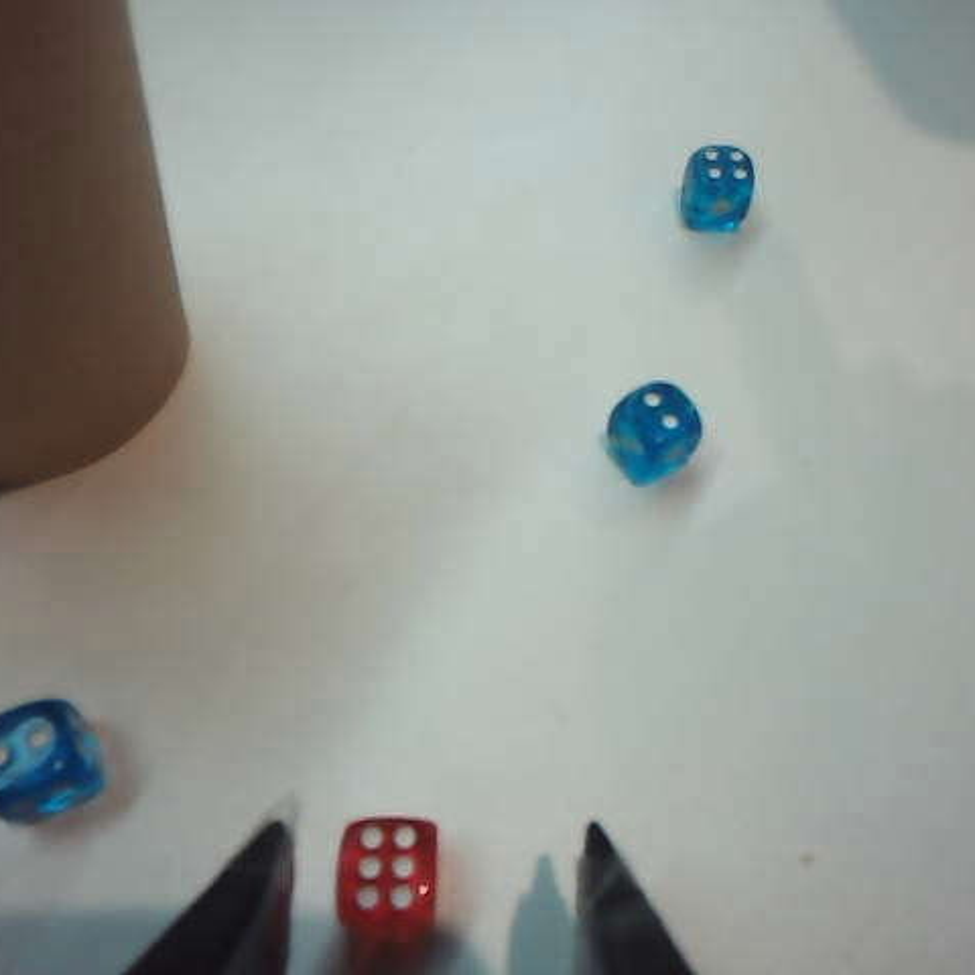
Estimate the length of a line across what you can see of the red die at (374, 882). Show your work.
Physical size ≈ 1.2 cm
Edge pixels: (336, 882), (437, 882)
Apparent size = 437 − 336 = 101 px
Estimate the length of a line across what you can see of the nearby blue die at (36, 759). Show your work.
Physical size ≈ 1.5 cm
Edge pixels: (17, 708), (58, 816)
Apparent size = √((58 − 17)² + (816 − 708)²) = 116 px
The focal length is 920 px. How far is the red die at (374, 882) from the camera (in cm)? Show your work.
Depth = focal length × physical size ÷ apparent size = 920 × 1.2 ÷ 101 = 10.9 cm
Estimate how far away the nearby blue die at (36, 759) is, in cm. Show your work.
Depth = focal length × physical size ÷ apparent size = 920 × 1.5 ÷ 116 = 11.9 cm
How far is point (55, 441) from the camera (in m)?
0.14
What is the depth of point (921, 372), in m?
0.17
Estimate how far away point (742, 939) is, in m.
0.12
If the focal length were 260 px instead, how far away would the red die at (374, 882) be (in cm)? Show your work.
Depth = focal length × physical size ÷ apparent size = 260 × 1.2 ÷ 101 = 3.1 cm
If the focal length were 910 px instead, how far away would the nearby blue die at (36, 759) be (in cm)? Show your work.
Depth = focal length × physical size ÷ apparent size = 910 × 1.5 ÷ 116 = 11.8 cm
